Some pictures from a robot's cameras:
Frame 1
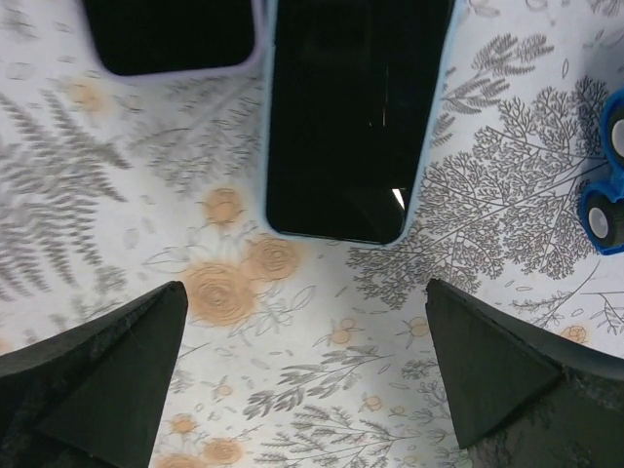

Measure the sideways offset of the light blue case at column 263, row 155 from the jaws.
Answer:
About 0.019 metres left, I think.
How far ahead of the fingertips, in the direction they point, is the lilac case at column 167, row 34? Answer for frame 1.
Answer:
Around 0.092 metres forward.
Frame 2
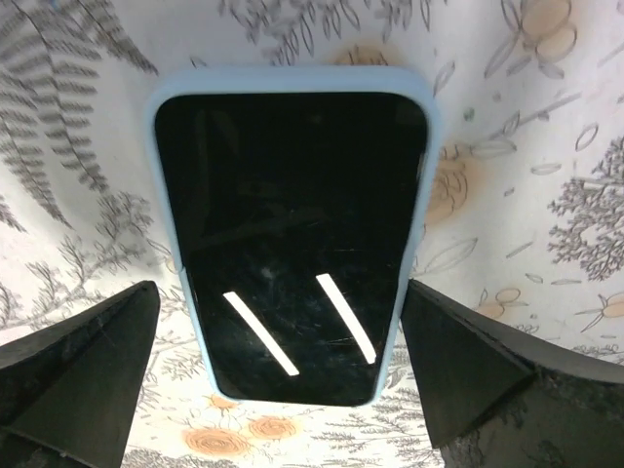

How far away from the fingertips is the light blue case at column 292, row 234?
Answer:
0.029 metres, roughly.
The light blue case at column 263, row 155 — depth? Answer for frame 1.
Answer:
The depth is 0.195 metres.
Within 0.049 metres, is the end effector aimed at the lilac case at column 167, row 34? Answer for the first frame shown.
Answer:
no
